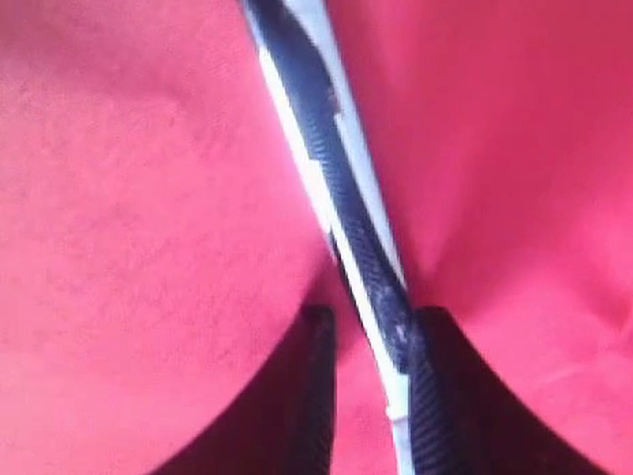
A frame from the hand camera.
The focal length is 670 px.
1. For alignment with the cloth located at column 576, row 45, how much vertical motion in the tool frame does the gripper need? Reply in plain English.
Offset is 56 mm up.
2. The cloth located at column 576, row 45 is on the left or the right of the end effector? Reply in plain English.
Right!
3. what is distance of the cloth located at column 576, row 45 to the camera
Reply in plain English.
Estimated at 102 mm.
